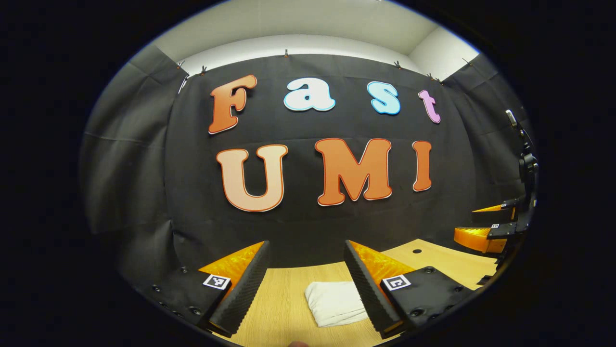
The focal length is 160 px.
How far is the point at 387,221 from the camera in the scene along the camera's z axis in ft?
1.904

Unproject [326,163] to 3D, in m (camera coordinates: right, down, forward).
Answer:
(0.065, -0.049, 0.510)

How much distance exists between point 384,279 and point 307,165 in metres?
0.463

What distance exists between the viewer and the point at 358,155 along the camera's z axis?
526 mm

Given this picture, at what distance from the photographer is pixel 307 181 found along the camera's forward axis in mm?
518

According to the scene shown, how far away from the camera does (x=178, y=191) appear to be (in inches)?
17.16

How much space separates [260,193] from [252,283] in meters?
0.433

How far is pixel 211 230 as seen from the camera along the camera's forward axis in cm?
48.1

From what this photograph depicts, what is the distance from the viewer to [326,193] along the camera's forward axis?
523 mm

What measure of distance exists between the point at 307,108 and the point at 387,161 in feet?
1.234

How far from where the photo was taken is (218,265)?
80mm

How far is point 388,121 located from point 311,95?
0.330m

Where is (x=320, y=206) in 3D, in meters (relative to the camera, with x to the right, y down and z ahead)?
(0.048, 0.124, 0.532)

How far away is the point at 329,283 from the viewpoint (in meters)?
0.478

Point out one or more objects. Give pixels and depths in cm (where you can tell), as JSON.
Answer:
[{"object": "dark cloth wall", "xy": [313, 226], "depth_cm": 54.0}, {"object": "light wooden table", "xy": [288, 299]}]
